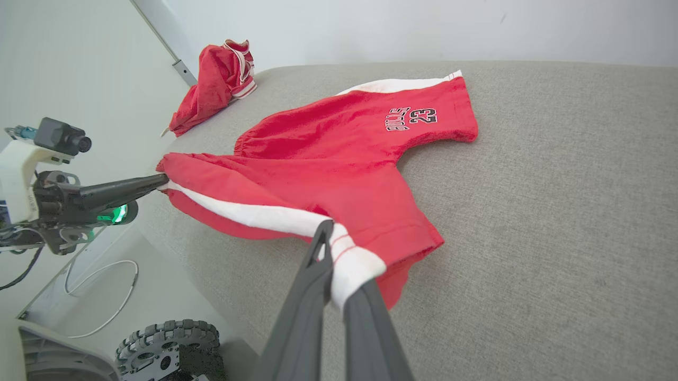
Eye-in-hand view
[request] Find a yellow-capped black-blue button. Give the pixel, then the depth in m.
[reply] No yellow-capped black-blue button visible
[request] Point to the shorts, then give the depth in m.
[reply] (329, 159), 0.287m
